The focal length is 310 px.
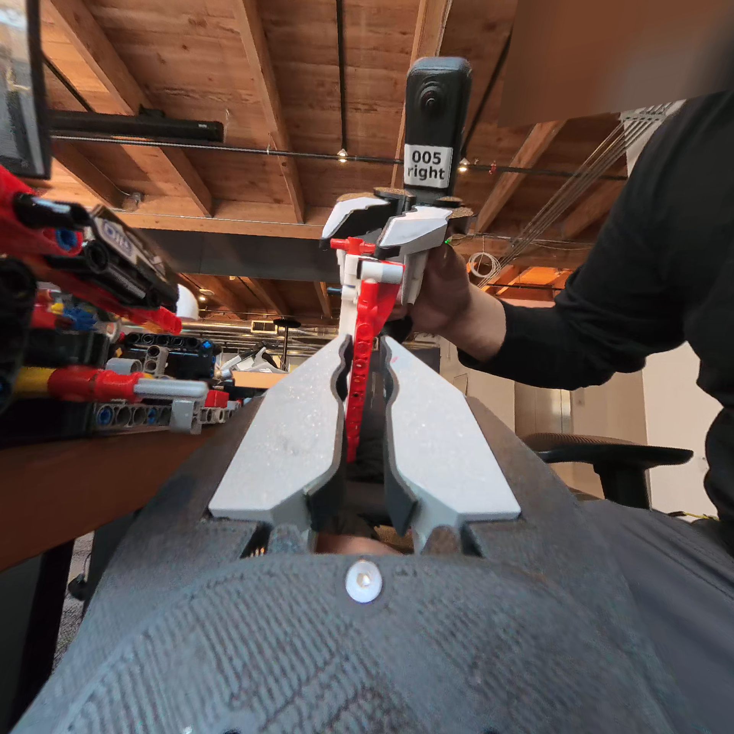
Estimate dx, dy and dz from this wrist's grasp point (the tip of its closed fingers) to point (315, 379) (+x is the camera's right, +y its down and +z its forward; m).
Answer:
(-0.017, 0.019, -0.050)

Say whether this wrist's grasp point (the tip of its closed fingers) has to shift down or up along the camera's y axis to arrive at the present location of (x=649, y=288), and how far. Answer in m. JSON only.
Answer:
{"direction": "up", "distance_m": 0.062}

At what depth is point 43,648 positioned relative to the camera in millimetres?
439

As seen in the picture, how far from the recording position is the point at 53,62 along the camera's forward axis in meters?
2.51

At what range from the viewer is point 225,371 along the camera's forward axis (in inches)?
8.94

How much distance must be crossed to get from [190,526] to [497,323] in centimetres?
32.7

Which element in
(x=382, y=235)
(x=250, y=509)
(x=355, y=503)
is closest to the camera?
(x=250, y=509)

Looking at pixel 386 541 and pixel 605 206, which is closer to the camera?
pixel 386 541

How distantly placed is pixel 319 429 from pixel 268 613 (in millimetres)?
42

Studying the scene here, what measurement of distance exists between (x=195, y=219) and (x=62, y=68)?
160.5 centimetres

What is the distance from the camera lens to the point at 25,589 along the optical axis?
0.43 metres

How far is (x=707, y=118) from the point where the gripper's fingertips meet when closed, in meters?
0.31

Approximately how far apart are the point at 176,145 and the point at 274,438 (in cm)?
382.4

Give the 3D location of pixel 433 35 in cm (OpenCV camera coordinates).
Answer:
(44.5, -221.4, 205.6)

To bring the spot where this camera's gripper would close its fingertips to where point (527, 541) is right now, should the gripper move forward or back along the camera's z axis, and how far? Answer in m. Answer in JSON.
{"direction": "back", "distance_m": 0.093}

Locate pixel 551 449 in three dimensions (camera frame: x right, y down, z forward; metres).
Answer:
(0.209, 0.093, 0.348)

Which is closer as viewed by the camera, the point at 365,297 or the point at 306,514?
the point at 306,514

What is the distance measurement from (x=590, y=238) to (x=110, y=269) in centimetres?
545.3

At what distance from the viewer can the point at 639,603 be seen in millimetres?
207

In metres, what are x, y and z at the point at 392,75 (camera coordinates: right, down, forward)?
(0.214, -2.419, 2.559)

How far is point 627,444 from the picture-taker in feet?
1.19

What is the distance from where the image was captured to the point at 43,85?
0.07m

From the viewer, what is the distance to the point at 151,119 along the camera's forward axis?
261.6 centimetres

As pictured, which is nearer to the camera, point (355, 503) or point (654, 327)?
point (654, 327)

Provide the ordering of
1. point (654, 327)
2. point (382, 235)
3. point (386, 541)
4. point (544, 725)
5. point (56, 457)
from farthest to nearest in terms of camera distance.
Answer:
point (386, 541) > point (654, 327) > point (382, 235) > point (56, 457) > point (544, 725)

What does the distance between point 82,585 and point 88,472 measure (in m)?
1.16

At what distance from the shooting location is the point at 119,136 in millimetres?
2804
